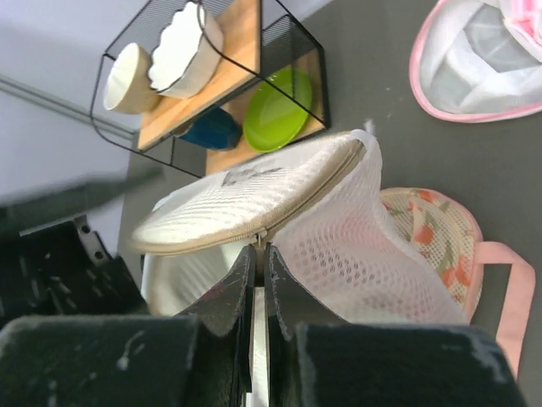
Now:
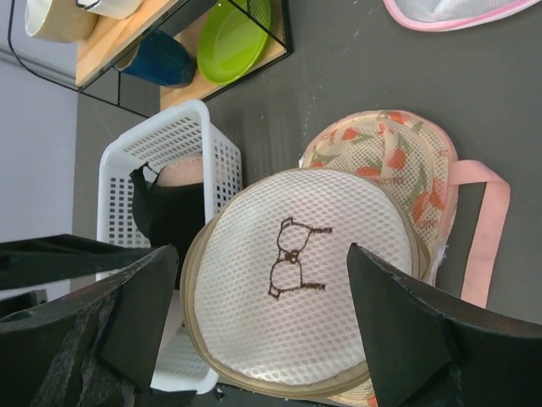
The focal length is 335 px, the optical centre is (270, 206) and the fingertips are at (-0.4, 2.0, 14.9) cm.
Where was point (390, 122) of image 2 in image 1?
[419, 200]
